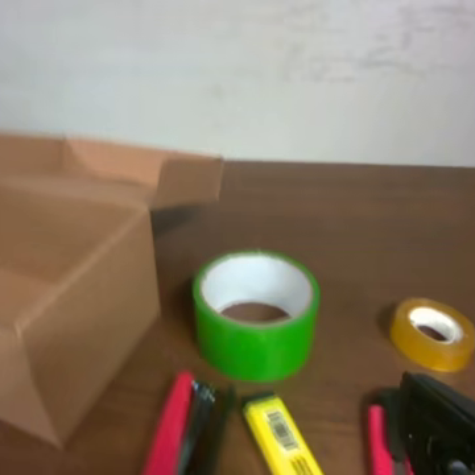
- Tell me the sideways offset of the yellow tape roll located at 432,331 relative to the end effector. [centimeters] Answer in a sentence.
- The sideways correction needed to align the end effector with the yellow tape roll located at 432,331 is 17.7 cm right.
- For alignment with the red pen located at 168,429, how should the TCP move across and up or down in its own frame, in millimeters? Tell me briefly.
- Go 17 mm left and 135 mm down.
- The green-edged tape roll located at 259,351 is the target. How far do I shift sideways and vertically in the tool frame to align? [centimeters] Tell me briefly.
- You'd move 4.1 cm right and 11.4 cm down.
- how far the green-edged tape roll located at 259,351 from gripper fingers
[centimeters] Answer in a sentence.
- The distance separating the green-edged tape roll located at 259,351 from the fingertips is 19.4 cm.
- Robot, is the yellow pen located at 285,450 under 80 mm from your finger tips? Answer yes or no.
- no
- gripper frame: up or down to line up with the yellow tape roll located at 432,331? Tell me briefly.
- Go down.
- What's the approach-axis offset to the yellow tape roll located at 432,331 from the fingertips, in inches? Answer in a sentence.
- The remaining forward travel before the fingers are even with the yellow tape roll located at 432,331 is 7.5 in.
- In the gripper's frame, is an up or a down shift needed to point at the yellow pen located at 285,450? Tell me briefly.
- Go down.
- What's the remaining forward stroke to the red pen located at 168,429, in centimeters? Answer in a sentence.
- Only counting the approach direction, the red pen located at 168,429 is forward of the fingertip plane by 10.8 cm.
